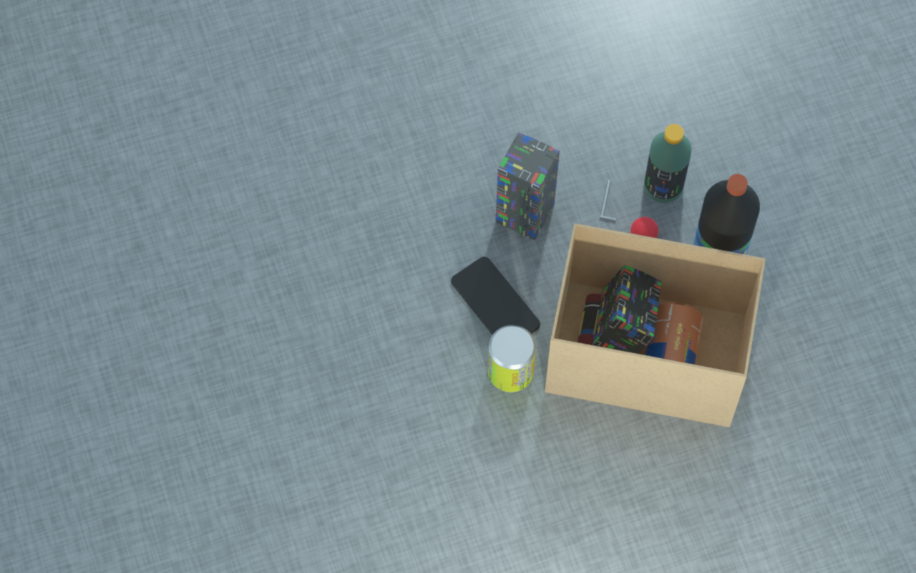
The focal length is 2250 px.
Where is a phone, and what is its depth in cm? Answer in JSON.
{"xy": [493, 297], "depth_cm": 366.9}
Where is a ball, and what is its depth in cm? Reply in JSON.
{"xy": [645, 227], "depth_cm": 367.9}
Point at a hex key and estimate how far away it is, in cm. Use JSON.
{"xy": [605, 202], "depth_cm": 374.2}
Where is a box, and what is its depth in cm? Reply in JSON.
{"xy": [627, 311], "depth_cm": 351.4}
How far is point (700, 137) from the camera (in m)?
3.798
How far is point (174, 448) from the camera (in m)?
3.571
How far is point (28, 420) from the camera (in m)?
3.588
